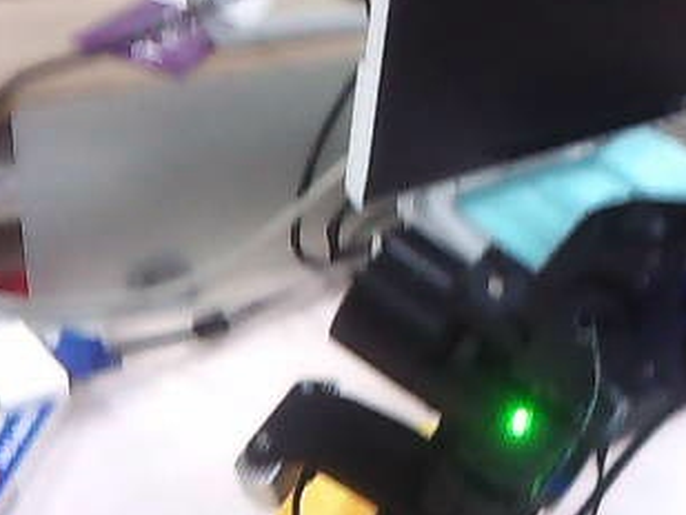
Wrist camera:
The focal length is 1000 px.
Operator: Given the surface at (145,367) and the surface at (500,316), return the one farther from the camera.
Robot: surface at (145,367)
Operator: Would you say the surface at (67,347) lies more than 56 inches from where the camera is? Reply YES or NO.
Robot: NO
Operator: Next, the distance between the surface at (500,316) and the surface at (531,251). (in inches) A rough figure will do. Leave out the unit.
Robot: 12
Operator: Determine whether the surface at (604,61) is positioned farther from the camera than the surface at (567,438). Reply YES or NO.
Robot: YES
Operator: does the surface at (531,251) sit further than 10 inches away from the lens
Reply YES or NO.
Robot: YES
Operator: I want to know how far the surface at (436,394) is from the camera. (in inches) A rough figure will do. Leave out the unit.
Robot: 16
